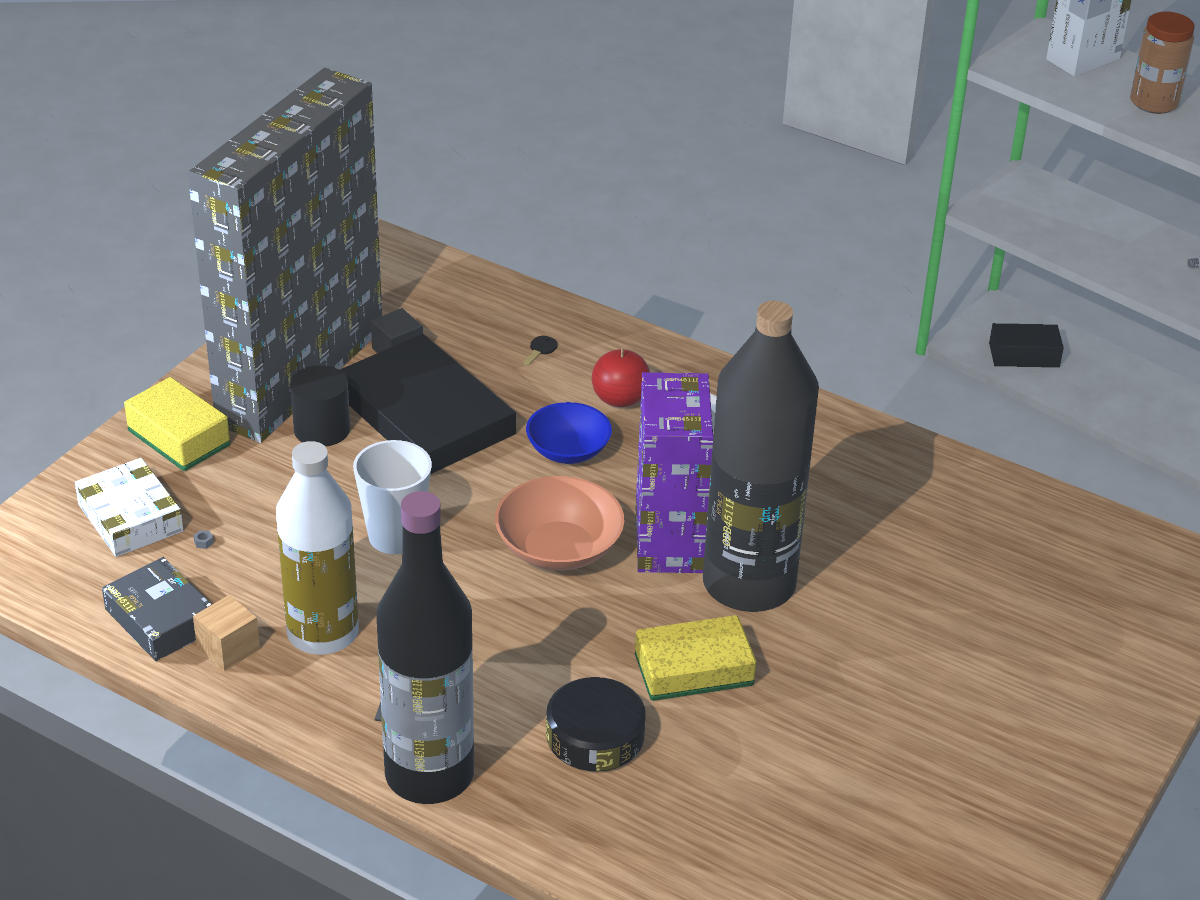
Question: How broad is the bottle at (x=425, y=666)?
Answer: 0.07 metres.

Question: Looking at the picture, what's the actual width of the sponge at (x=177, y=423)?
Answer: 0.07 metres.

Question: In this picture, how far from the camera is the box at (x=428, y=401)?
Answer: 2.23 metres.

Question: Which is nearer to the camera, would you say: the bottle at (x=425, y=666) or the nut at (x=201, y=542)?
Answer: The bottle.

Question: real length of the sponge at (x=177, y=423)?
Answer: 0.10 metres.

